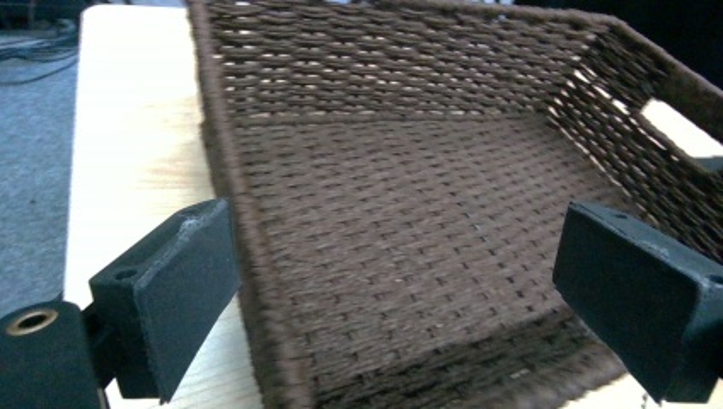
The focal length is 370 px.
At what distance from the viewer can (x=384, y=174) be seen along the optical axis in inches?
12.17

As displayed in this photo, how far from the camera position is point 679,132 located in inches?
19.79

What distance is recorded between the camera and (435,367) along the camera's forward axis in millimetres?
221

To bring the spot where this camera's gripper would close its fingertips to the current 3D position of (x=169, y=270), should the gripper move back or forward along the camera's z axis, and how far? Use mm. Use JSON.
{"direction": "back", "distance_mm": 45}

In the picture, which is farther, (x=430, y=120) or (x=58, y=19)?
(x=58, y=19)

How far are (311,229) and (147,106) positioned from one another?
0.180 metres

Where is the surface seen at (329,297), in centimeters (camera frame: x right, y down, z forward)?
(-2.0, 5.8, 23.2)

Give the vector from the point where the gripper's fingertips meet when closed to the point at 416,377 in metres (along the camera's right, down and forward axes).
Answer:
(0.023, 0.093, 0.101)

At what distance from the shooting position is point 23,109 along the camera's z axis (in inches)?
38.89

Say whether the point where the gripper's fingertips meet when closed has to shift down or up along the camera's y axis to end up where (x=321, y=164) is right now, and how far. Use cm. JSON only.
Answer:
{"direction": "up", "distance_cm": 4.0}

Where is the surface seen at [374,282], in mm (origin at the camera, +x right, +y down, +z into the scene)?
(8, 51, 245)

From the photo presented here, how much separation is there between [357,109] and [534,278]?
0.203 metres

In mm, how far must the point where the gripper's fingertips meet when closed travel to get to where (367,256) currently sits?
145

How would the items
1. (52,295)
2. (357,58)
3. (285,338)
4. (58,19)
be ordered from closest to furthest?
(285,338), (357,58), (52,295), (58,19)

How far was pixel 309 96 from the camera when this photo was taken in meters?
0.305

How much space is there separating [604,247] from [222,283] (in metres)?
0.087

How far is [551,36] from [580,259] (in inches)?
13.43

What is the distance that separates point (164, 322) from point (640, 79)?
1.396ft

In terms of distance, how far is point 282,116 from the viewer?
1.018ft

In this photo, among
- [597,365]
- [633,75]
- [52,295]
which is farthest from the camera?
[52,295]

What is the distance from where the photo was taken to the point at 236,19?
0.794 ft

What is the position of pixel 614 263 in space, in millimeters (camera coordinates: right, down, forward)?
(53, 12, 77)

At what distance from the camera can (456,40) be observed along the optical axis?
314 mm

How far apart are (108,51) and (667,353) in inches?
16.95

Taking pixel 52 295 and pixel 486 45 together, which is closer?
pixel 486 45

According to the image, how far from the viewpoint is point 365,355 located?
217 millimetres

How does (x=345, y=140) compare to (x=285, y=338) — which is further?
(x=345, y=140)
